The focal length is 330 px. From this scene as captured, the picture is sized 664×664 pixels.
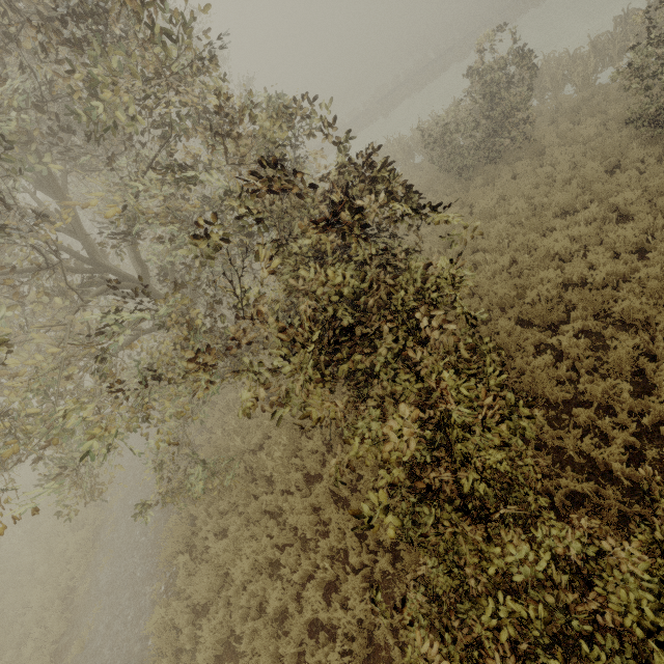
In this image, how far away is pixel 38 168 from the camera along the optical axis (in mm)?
5277

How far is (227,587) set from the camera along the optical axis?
24.8 ft

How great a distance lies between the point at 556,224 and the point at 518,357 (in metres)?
5.03

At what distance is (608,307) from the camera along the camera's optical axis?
7.33 m

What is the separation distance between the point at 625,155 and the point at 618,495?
1031 cm

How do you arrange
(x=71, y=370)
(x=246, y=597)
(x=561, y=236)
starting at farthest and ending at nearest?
(x=561, y=236) → (x=246, y=597) → (x=71, y=370)

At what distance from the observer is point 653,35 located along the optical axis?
27.8 feet

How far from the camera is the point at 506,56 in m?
11.5

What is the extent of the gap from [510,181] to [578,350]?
8709 millimetres

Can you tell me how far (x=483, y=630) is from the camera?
2.65 m

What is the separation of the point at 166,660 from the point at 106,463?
430 inches

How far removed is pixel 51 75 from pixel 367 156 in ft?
19.0

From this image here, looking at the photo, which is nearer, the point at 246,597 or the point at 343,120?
the point at 246,597

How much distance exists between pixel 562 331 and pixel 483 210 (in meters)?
6.15

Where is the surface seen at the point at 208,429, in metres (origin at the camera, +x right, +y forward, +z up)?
(-4.74, 12.70, -3.71)

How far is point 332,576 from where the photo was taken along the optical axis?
6.52 m

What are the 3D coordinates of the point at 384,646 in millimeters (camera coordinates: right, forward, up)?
(859, 5445, -5165)

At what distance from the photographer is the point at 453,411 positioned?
2184mm

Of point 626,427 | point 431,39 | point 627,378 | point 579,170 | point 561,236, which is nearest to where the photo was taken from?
point 626,427

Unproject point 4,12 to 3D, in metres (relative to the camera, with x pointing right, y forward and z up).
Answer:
(-3.75, 3.80, 3.66)

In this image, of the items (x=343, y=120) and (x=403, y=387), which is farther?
(x=343, y=120)

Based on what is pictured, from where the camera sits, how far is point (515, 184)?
1219cm

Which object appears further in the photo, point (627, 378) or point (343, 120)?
point (343, 120)
